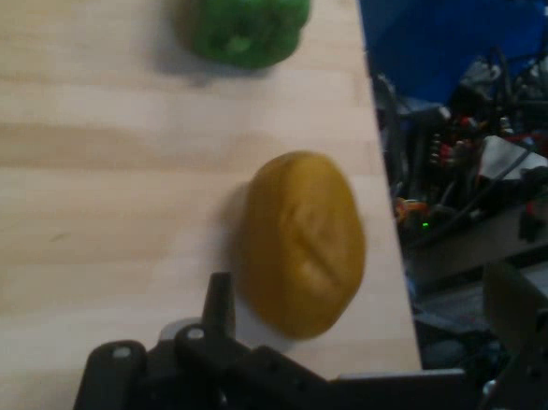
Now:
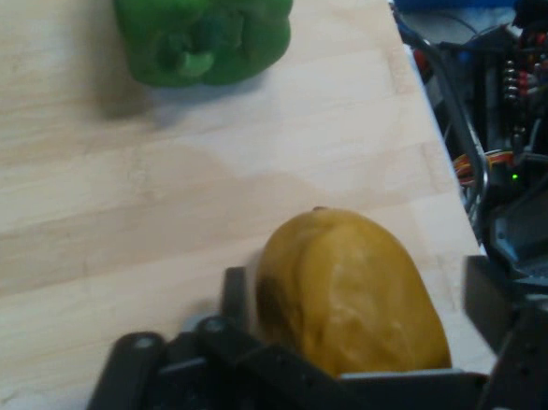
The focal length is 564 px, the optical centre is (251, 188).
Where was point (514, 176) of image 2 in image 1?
[425, 224]
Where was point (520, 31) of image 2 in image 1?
[449, 114]
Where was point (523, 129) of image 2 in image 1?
[438, 188]
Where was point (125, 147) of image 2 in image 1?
[170, 93]
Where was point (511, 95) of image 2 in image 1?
[434, 161]
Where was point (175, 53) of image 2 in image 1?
[225, 36]
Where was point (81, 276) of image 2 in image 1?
[127, 168]
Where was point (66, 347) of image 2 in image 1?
[110, 210]
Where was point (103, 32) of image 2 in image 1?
[168, 15]
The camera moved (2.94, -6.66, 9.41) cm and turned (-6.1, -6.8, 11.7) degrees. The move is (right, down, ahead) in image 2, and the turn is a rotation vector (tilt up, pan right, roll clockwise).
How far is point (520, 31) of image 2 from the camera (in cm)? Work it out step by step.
In image 1: (449, 114)
Lens distortion: small
Without the rotation = (449, 114) rotated by (6.1, 6.8, -11.7) degrees = (506, -2)
Parallax in y = -2 − 31 = -33 px
Pixels from centre = -2 − 188 = -190 px
Depth = (focal length × move down − pixels from centre × move ahead) / parallax = (564 × (-6.66) − (-190) × 9.41) / (-33) = (-3756.24 − (-1787.9)) / (-33) = -1968.34 / (-33) = 59.6 cm
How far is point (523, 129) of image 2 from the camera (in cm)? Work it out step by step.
In image 1: (438, 188)
Lens distortion: small
Without the rotation = (438, 188) rotated by (6.1, 6.8, -11.7) degrees = (507, 79)
Parallax in y = 79 − 129 = -50 px
Pixels from centre = 79 − 188 = -109 px
Depth = (focal length × move down − pixels from centre × move ahead) / parallax = (564 × (-6.66) − (-109) × 9.41) / (-50) = (-3756.24 − (-1025.69)) / (-50) = -2730.55 / (-50) = 54.6 cm
